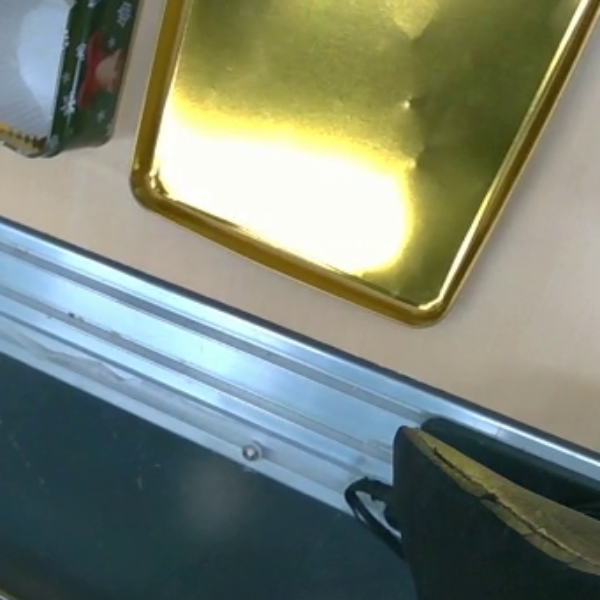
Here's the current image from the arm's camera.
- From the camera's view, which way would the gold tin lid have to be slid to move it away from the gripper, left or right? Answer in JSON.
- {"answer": "right"}
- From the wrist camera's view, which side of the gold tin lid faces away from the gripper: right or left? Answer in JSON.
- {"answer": "right"}
